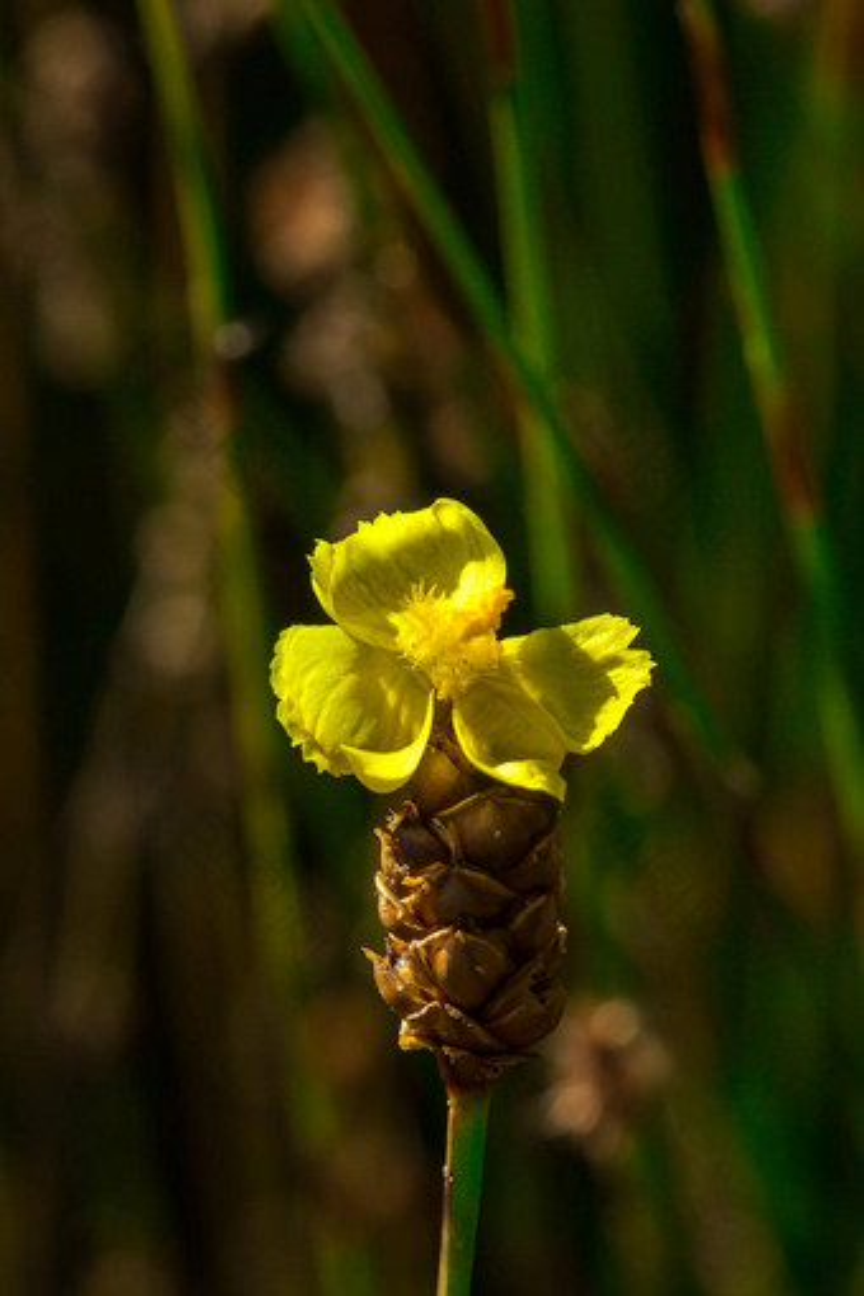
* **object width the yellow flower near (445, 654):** 2.0 cm
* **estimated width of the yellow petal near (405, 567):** 1.1 cm
